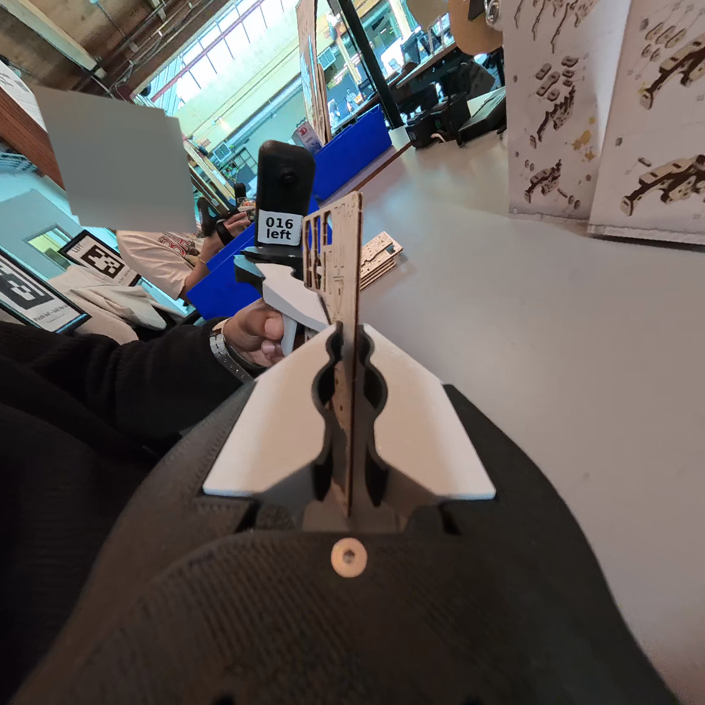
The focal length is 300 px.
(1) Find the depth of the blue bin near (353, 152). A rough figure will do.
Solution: about 34 inches
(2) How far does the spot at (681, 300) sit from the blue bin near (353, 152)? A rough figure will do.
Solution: about 36 inches
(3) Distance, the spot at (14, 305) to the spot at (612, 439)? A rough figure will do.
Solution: about 43 inches
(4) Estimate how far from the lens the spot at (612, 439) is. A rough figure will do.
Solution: about 5 inches
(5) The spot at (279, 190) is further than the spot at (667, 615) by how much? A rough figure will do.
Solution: about 6 inches
